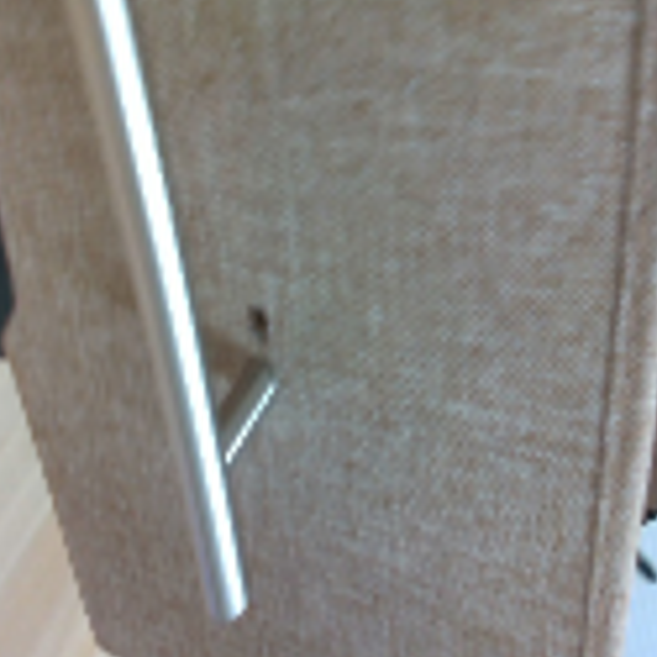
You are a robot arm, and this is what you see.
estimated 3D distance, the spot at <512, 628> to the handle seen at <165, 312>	4.5in
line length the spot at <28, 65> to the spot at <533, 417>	5.7in
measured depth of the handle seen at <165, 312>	5.5in
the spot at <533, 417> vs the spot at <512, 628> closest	The spot at <533, 417>
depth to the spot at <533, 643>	7.0in
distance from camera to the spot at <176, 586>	9.2in
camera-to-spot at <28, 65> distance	6.7in
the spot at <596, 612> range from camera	6.6in
